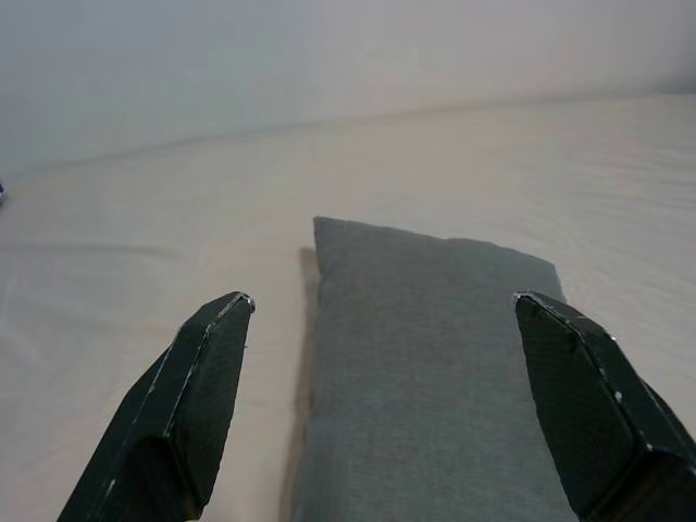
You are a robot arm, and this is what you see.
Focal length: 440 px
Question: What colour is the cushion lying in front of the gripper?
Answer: The cushion is grey.

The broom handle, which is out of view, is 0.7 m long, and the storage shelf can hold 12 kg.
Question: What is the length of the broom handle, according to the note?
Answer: The broom handle is 0.7 m long.

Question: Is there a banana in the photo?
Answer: No, there is no banana in view.

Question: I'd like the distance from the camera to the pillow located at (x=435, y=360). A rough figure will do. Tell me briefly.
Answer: I'd say 35 cm.

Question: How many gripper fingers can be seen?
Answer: There are two gripper fingers in view.

